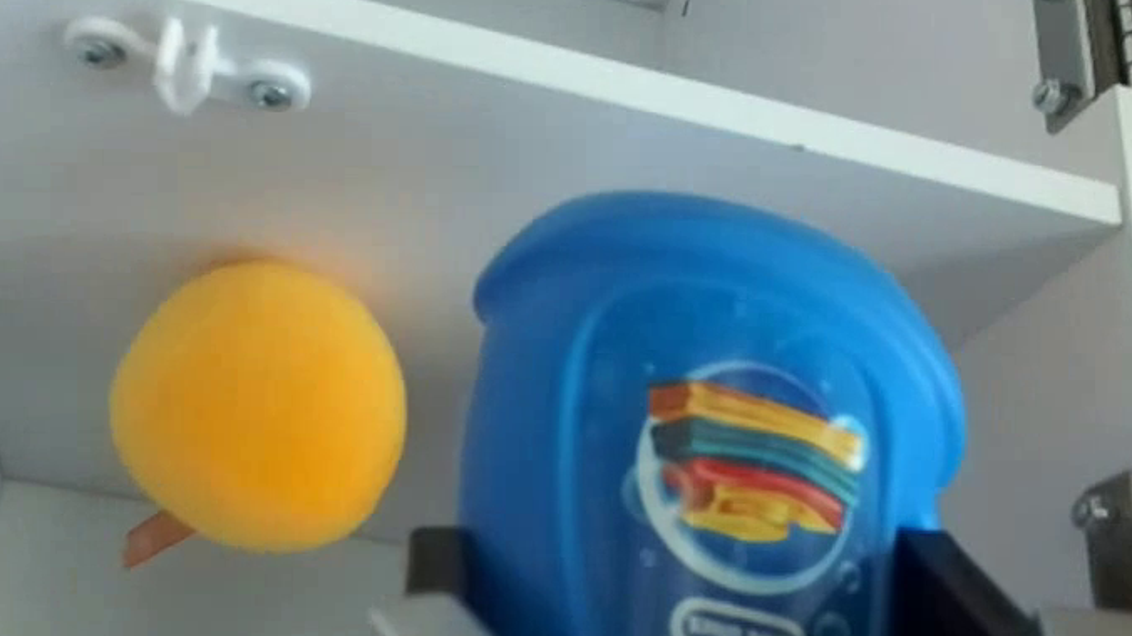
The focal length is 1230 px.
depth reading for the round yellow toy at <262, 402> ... 26 cm
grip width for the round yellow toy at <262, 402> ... 6 cm
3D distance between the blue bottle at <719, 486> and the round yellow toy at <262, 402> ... 13 cm
